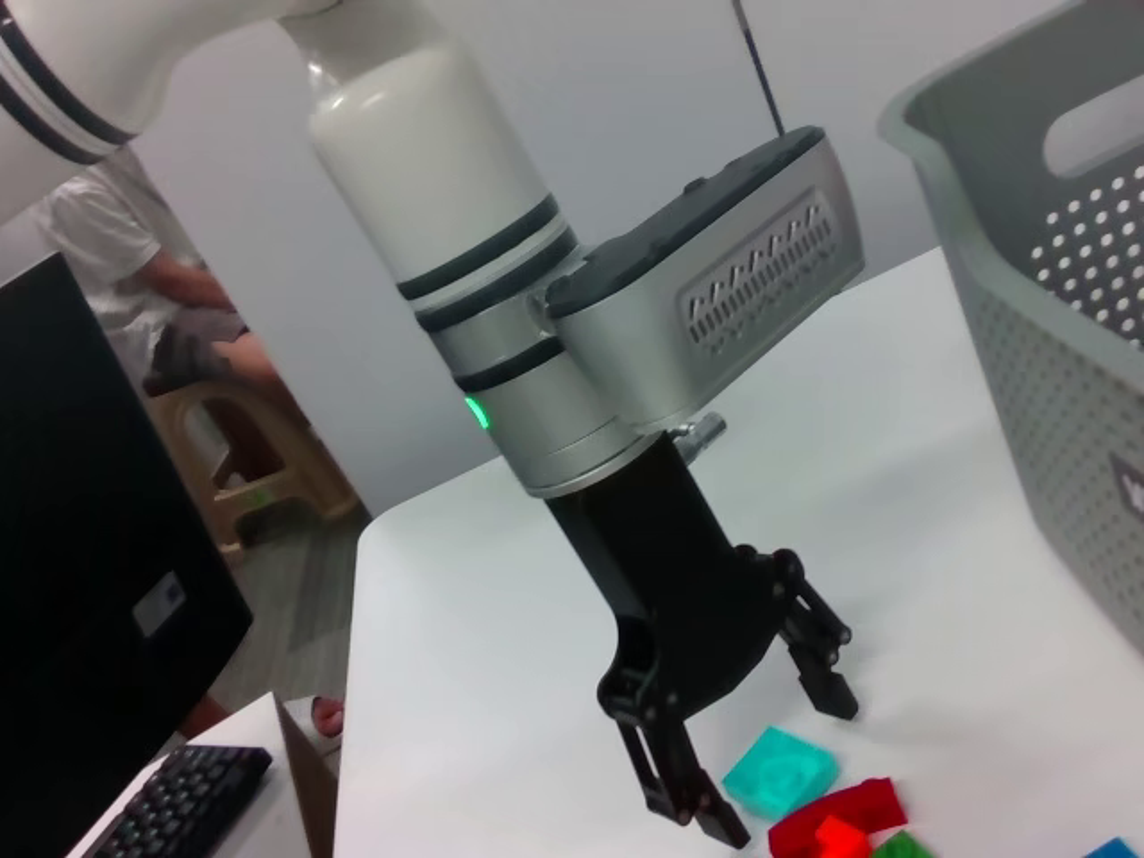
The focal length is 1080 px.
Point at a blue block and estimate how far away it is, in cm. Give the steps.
Location: (783, 773)
Opposite edges: (750, 813), (810, 744)
Size in pixels = √((810 − 750)² + (813 − 744)²) = 91 px
Real size ≈ 3.4 cm
Distance from the camera = focal length × real size / size in pixels = 1080 × 3.4 / 91 = 40.4 cm
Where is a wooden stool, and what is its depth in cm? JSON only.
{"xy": [308, 474], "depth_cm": 256.8}
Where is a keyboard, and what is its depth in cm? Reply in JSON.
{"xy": [201, 790], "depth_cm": 88.1}
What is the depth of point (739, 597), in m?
0.374
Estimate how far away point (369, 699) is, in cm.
57.6
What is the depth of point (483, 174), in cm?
31.2
